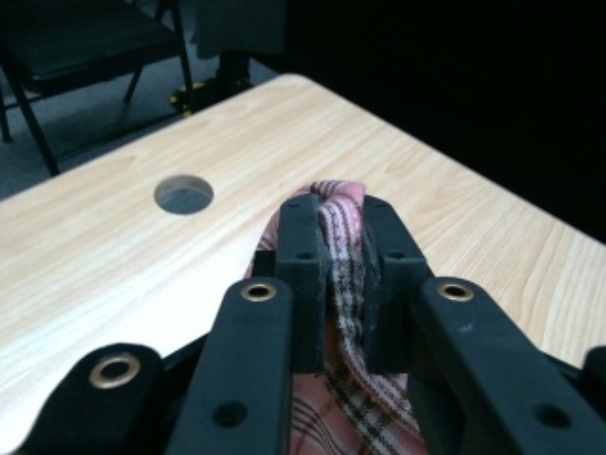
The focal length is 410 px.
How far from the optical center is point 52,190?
13.20 inches

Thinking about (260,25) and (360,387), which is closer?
(360,387)

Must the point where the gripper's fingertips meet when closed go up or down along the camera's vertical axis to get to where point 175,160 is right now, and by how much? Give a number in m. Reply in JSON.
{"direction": "up", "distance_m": 0.071}

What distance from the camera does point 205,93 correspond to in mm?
1552

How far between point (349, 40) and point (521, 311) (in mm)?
1015

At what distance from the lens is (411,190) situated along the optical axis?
1.342 ft

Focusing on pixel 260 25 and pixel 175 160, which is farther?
pixel 260 25

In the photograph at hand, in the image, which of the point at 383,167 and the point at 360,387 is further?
the point at 383,167

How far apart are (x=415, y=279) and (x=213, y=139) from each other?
0.365 meters

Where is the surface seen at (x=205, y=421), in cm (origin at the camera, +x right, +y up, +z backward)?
(-1.2, -2.3, -4.8)

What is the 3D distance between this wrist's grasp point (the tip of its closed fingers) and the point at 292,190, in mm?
271

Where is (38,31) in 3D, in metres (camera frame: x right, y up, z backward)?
(-0.626, 0.465, -0.961)

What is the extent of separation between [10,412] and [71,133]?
52.39 inches

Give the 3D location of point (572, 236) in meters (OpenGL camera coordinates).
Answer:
(0.265, -0.008, -0.403)

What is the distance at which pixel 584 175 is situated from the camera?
0.853 m

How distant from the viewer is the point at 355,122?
47.6cm

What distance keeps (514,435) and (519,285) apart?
0.343 m

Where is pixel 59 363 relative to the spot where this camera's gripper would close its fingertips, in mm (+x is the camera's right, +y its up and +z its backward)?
(-156, -74, -132)

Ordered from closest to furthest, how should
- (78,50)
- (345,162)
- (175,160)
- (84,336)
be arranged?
1. (84,336)
2. (175,160)
3. (345,162)
4. (78,50)

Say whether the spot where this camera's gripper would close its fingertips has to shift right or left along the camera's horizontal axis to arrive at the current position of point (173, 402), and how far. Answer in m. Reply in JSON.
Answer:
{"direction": "left", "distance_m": 0.029}

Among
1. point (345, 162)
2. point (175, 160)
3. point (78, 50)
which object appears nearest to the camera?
point (175, 160)

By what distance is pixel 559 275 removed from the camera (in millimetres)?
363

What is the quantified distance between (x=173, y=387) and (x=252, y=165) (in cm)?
34.1

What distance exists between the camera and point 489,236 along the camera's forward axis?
38.4 cm

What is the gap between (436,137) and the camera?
1.074 meters

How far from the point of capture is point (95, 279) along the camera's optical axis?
28.7cm

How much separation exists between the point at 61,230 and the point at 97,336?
99 mm
